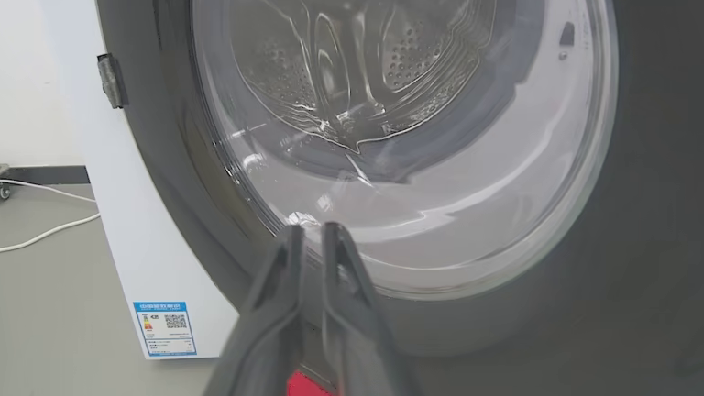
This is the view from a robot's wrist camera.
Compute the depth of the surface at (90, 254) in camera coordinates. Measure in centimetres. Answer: 88.3 cm
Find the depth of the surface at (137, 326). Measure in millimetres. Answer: 596 mm
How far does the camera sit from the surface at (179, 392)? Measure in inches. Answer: 24.5 in
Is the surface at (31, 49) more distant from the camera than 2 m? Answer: no
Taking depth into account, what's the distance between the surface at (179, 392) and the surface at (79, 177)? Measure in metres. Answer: 0.732 m
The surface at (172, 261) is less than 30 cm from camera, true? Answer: no
